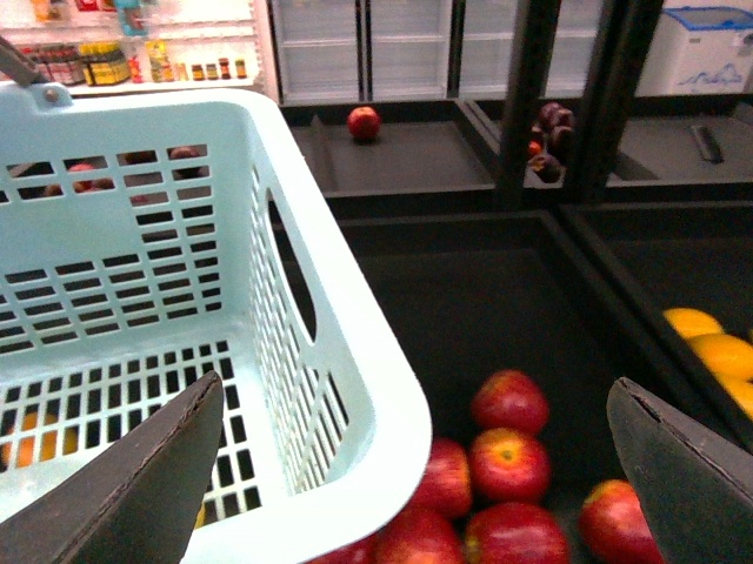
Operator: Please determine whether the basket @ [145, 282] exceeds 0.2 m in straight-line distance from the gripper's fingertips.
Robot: yes
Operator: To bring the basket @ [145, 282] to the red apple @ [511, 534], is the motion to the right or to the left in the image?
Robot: right
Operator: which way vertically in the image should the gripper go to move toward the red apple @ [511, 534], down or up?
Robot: down
